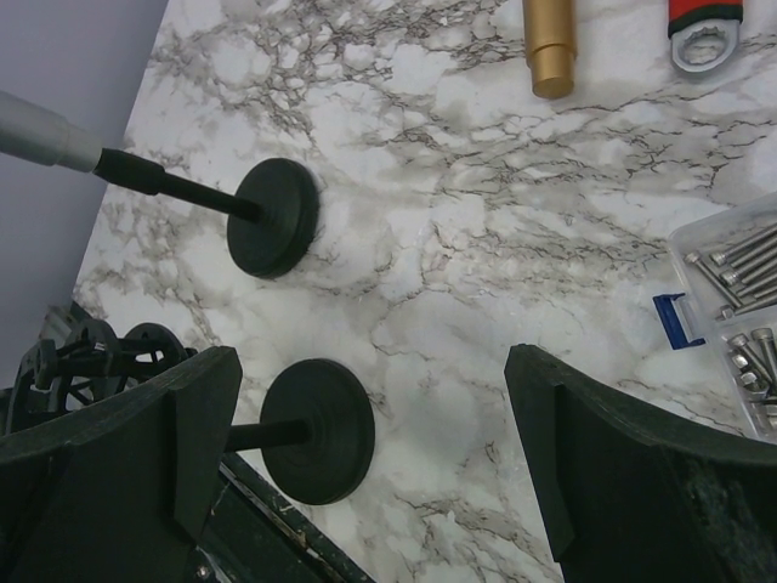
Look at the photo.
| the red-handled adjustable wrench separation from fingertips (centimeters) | 26.2 |
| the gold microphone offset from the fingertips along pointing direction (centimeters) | 23.1 |
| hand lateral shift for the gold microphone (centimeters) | right: 10.4 |
